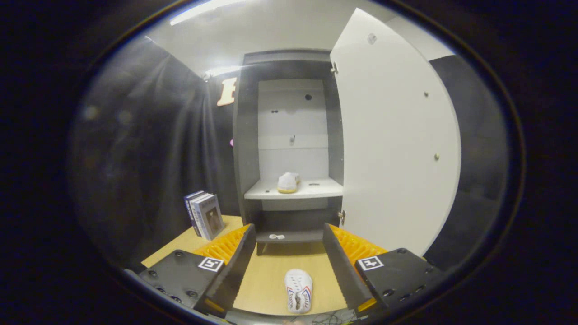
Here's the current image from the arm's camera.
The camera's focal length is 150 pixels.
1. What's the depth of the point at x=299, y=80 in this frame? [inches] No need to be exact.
26in
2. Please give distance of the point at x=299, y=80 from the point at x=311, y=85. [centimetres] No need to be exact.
7cm
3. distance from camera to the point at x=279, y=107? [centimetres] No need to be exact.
68cm
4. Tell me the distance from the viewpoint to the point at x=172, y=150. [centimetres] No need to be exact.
64cm
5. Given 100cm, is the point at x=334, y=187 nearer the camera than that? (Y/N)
Y
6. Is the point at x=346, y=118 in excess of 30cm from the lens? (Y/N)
Y
